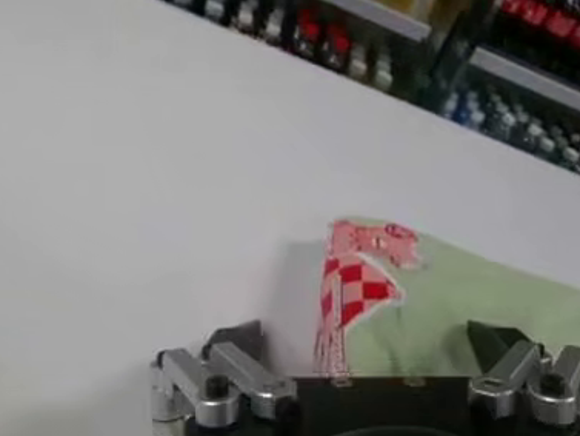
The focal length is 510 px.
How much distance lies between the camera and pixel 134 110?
13.02 inches

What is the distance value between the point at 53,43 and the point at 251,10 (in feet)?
3.264

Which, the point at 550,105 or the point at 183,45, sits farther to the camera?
the point at 550,105

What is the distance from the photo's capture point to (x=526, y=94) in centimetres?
148.0

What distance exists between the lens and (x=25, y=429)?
0.572 ft

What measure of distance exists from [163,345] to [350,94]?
317mm

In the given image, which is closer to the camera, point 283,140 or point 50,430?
point 50,430

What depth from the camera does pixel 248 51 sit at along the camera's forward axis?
0.458 meters

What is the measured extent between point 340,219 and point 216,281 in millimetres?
97

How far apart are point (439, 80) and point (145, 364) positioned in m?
1.089

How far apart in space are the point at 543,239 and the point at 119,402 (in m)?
0.343

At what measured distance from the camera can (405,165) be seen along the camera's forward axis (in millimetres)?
402

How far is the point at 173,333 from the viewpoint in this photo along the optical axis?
0.720 feet

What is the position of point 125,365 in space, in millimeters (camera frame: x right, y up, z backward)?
(-62, -56, -202)

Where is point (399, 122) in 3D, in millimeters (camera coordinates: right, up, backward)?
(99, 86, -452)

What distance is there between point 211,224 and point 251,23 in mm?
1045

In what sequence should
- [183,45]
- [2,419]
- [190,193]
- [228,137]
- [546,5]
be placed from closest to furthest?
[2,419] → [190,193] → [228,137] → [183,45] → [546,5]

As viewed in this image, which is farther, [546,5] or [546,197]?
[546,5]

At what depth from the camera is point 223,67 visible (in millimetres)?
418

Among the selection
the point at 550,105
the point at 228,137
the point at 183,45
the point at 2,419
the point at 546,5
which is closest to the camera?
the point at 2,419

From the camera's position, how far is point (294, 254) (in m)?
0.281

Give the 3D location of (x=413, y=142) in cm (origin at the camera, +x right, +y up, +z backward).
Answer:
(10.8, 6.6, -43.4)

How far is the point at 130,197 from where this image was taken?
10.69 inches
